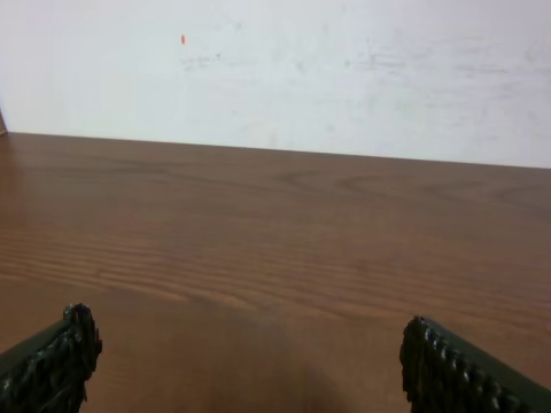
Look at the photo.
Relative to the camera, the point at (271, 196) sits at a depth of 49.1 centimetres.
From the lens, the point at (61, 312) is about 30.8 centimetres away.
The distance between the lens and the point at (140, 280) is 34.6 centimetres.
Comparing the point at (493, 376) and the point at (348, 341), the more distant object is the point at (348, 341).
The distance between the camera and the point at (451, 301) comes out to 34.5 centimetres.
